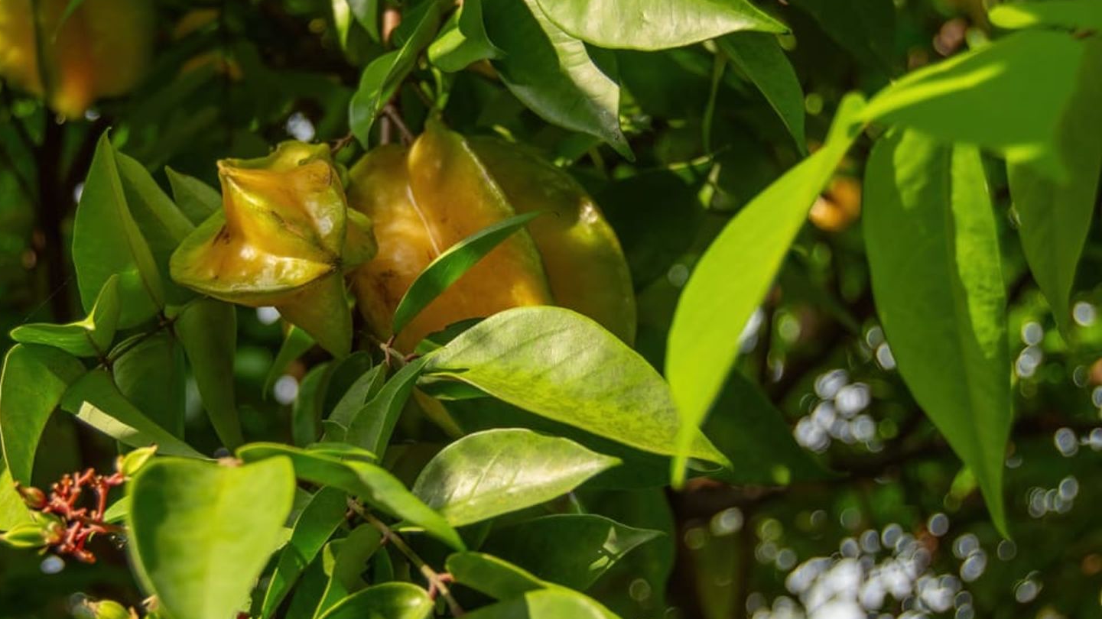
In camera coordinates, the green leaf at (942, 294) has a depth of 18.6 in.
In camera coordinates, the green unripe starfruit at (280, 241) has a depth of 22.3 in.
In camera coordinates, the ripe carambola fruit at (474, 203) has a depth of 24.3 in.
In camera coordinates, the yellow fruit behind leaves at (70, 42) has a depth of 33.5 in.
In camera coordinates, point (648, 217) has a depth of 27.8 in.
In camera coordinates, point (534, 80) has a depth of 22.5 in.
